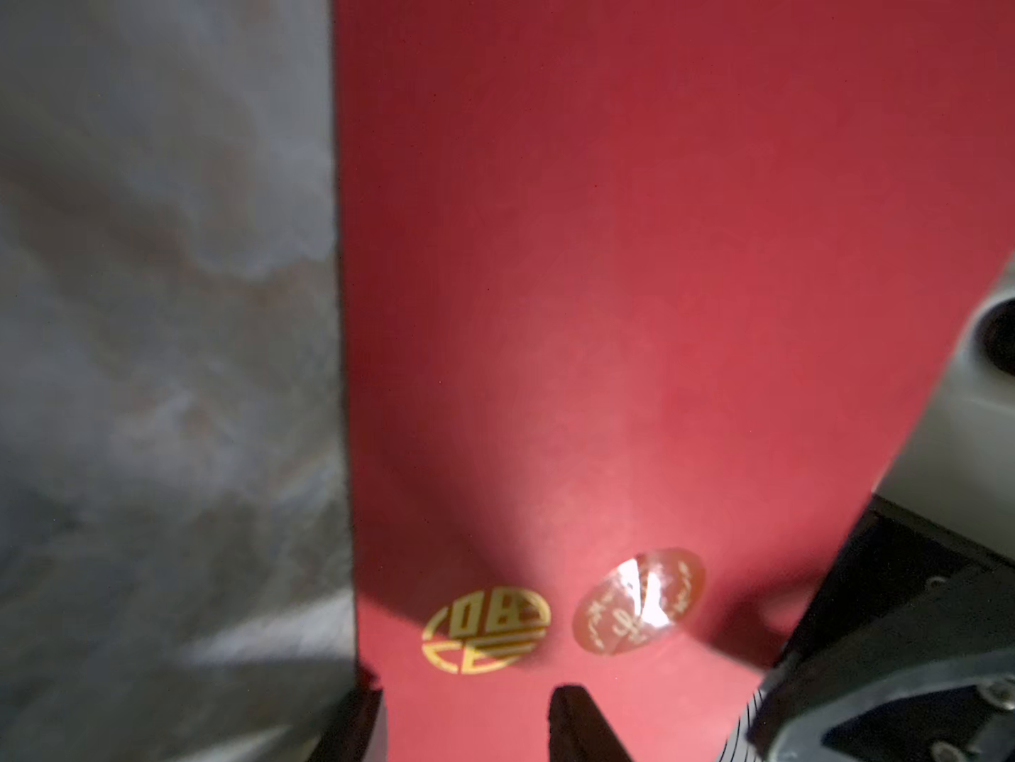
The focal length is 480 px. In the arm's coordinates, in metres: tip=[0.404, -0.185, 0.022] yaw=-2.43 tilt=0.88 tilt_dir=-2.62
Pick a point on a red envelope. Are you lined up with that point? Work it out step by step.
Red envelope: at (683, 214)
Where the gripper would land if lowered straight down: (455, 695)
Gap right in the image ~ 0.028 m
Gap up in the image ~ 0.083 m
Image right, in the arm's axes = (cos(yaw), sin(yaw)) = (cos(-2.43), sin(-2.43)) = (-0.757, -0.653)
Image up, in the arm's axes = (-sin(yaw), cos(yaw)) = (0.653, -0.757)
Move = gap right * image right + gap up * image up = 0.028 * (-0.757, -0.653) + 0.083 * (0.653, -0.757) = (0.033, -0.081) m
Goal = tip + move = (0.404, -0.185) + (0.033, -0.081) = (0.437, -0.266) m
Length of the move = sqrt(0.033**2 + (-0.081)**2) = 0.087 m
Lined up (within 0.02 m)? 0.087 >= 0.02, so no
